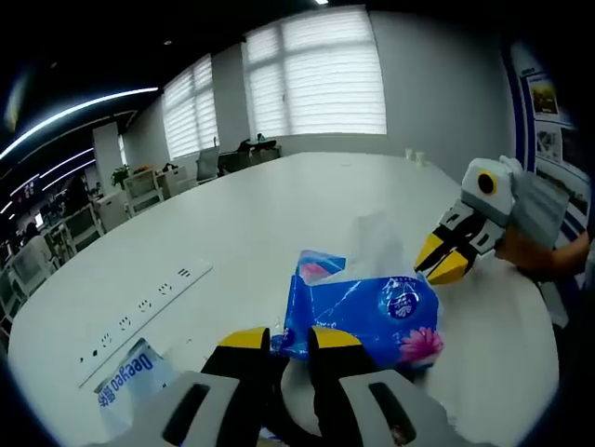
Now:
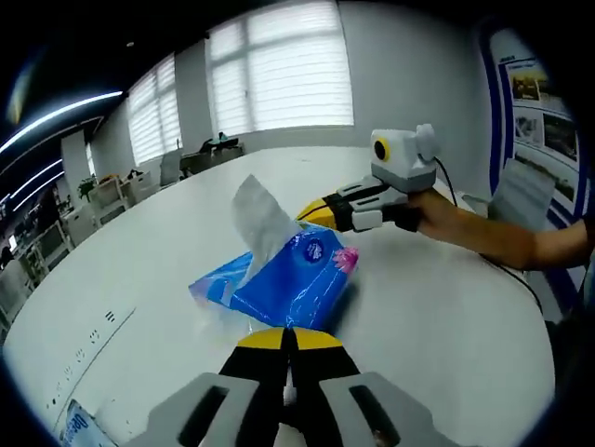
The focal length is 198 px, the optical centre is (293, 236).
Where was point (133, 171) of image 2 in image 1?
[168, 165]
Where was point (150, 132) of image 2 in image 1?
[185, 129]
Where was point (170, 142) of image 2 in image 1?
[207, 139]
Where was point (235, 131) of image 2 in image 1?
[272, 133]
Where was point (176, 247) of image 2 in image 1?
[243, 225]
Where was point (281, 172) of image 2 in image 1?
[325, 174]
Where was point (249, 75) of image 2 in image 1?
[286, 81]
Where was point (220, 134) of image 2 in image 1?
[259, 135]
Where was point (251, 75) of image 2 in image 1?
[288, 81]
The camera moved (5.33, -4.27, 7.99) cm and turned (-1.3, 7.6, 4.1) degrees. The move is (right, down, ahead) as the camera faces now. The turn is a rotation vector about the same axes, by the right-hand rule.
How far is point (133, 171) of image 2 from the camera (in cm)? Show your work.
In image 1: (168, 165)
Lens distortion: too large to triangulate
Depth by eye ≈ 215.1 cm
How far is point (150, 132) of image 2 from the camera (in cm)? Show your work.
In image 1: (185, 129)
Lens distortion: too large to triangulate
Depth by eye ≈ 239.1 cm
